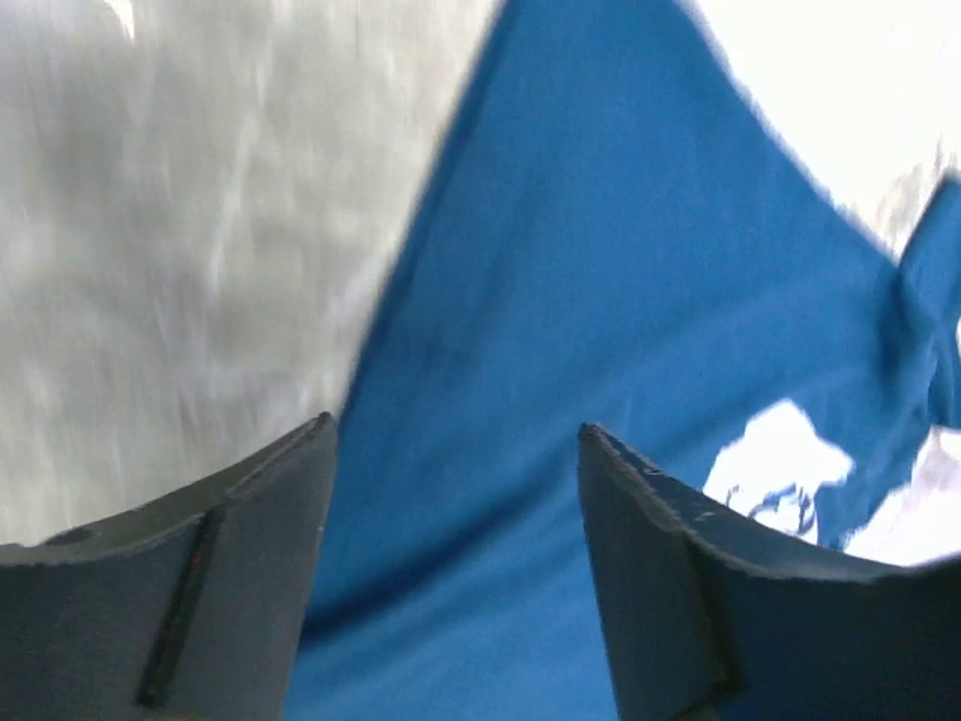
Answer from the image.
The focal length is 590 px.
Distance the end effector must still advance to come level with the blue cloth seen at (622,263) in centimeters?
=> 9.3 centimeters forward.
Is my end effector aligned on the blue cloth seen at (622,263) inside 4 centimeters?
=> no
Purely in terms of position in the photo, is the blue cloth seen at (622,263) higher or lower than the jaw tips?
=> Higher.
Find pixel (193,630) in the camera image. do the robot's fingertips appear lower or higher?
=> Higher.
